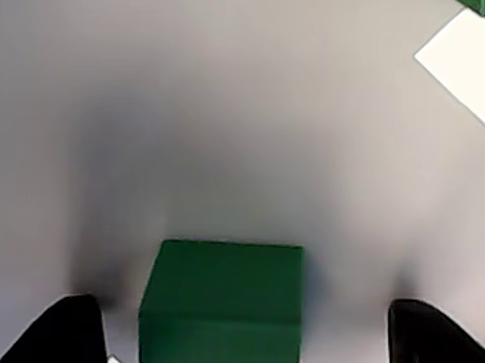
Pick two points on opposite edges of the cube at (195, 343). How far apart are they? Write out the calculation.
Actual span ≈ 2.0 cm
Endpoints: (139, 340), (298, 349)
Span in the image = sqrt((298 - 139)^2 + (349 - 340)^2) = 159 px
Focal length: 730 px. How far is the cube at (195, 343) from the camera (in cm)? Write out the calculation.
Distance = focal length * actual span / span in the image = 730 * 2.0 / 159 = 9.2 cm
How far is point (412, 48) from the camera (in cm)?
9.9
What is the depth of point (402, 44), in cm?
9.9
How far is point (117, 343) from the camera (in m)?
0.112
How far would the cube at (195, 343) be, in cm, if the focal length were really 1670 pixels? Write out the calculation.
Distance = focal length * actual span / span in the image = 1670 * 2.0 / 159 = 21.0 cm
